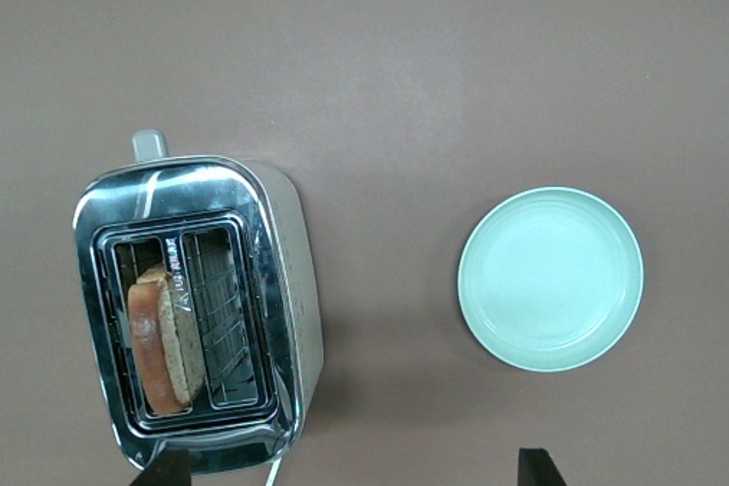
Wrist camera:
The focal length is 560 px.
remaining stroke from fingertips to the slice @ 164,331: 8.8 inches
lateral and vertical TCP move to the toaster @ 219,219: left by 4.7 inches / up by 2.5 inches
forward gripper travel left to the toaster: 10.1 inches
